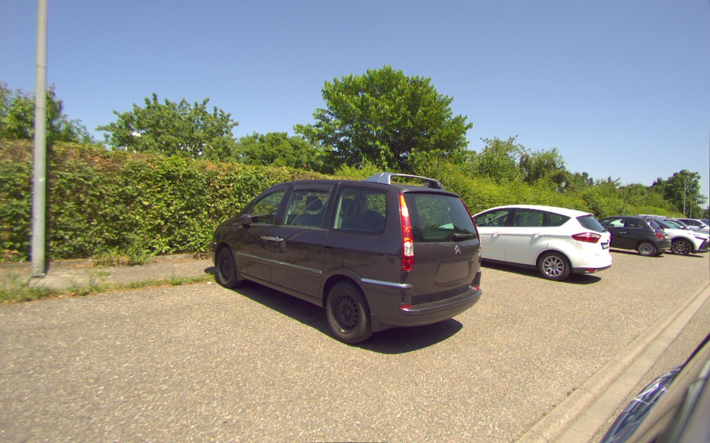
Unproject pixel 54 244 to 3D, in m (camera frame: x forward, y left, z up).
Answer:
(6.23, 5.01, -0.45)

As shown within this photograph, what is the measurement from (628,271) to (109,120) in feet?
65.8

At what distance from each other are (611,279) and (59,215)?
11.2 m

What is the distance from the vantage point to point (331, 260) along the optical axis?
4.09 m

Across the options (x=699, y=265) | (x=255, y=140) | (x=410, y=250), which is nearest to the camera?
(x=410, y=250)

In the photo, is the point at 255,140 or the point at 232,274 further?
the point at 255,140

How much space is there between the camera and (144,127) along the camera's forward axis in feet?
54.1

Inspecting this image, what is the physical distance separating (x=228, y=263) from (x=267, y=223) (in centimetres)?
189

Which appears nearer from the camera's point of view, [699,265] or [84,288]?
[84,288]

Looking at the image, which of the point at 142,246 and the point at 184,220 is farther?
the point at 184,220

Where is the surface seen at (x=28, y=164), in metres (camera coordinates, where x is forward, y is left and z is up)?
(6.60, 5.78, 0.91)

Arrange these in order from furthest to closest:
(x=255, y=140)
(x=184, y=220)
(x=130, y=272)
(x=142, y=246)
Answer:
(x=255, y=140) → (x=184, y=220) → (x=142, y=246) → (x=130, y=272)

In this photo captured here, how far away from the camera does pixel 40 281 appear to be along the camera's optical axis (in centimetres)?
525

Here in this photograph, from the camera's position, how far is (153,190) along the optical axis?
309 inches

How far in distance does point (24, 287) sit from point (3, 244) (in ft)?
6.34

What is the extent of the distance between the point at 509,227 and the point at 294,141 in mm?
32468

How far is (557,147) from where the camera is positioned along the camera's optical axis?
27.1 meters

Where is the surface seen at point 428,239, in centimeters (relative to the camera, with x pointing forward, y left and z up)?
(366, -78, -21)

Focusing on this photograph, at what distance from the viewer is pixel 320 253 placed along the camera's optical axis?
13.8 ft

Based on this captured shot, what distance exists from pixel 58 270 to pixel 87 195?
5.76 feet

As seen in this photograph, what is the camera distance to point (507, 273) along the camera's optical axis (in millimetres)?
8458

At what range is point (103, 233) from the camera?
6687 mm

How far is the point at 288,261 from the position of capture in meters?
4.59
